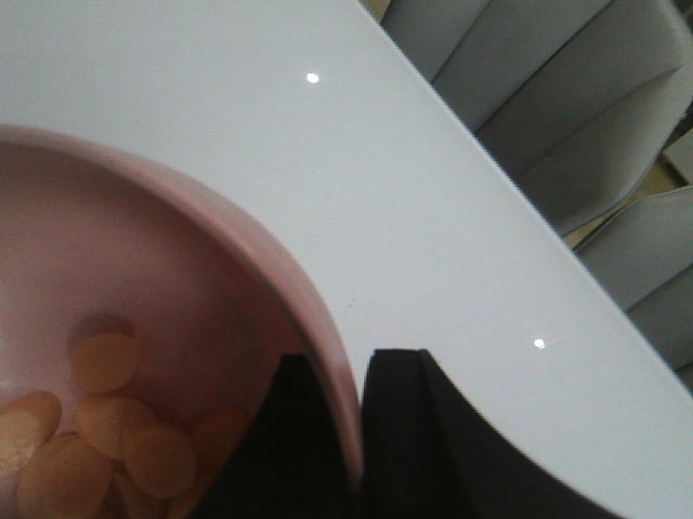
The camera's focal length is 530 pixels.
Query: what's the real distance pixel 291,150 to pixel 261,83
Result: 8.6 cm
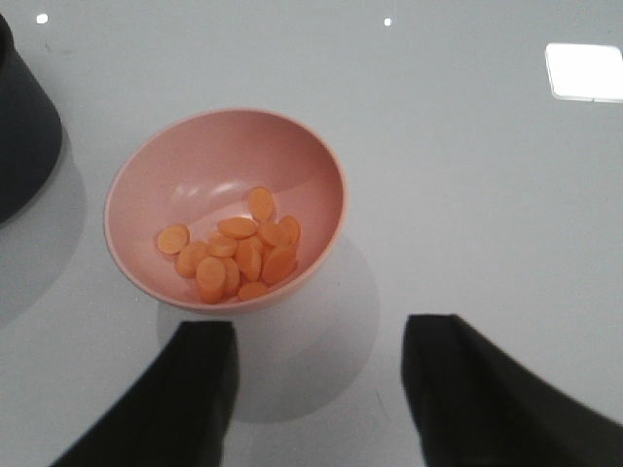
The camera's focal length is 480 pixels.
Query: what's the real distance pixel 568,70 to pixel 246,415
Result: 36.5 cm
